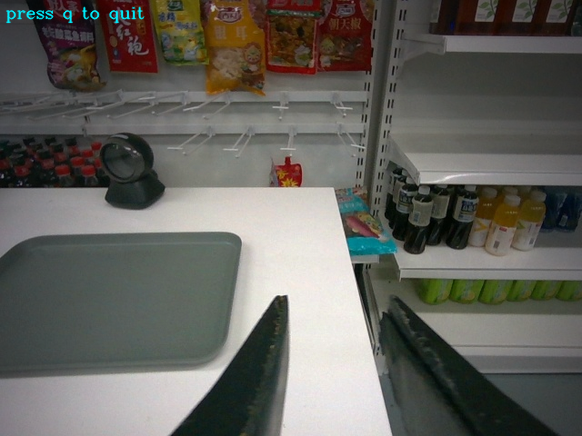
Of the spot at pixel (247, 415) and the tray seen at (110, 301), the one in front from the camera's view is the spot at pixel (247, 415).
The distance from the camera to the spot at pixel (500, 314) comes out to 1.233 metres.
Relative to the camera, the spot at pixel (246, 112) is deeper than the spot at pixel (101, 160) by 0.455 metres.
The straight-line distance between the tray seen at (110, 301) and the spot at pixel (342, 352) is 0.299 metres.
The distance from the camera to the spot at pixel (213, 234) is 0.579 metres.
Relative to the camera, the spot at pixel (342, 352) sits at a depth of 0.407 metres.
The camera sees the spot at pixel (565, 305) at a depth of 1.270 metres.
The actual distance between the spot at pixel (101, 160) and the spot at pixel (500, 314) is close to 1.265 metres.
